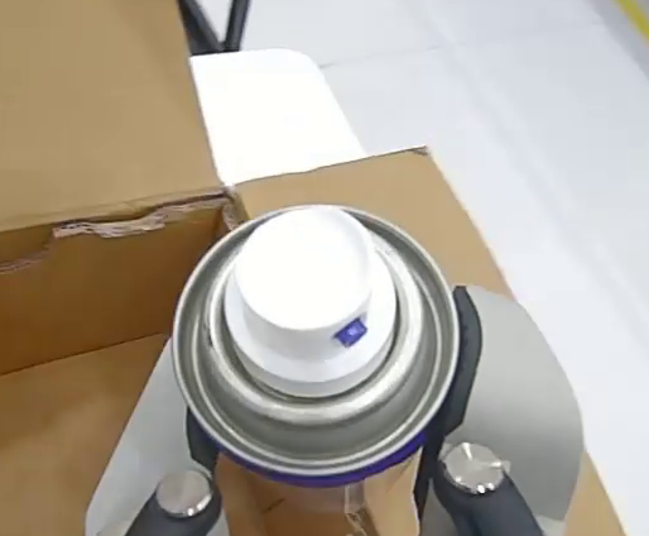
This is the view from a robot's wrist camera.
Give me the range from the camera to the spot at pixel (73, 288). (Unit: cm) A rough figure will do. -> about 35 centimetres
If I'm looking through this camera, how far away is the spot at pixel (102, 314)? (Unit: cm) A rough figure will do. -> about 39 centimetres
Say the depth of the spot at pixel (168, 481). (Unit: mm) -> about 89 millimetres
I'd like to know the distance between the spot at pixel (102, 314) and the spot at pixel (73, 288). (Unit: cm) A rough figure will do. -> about 5 centimetres
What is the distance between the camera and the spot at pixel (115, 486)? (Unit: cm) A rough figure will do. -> about 10 centimetres
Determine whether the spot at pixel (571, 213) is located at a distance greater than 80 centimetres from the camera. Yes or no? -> yes
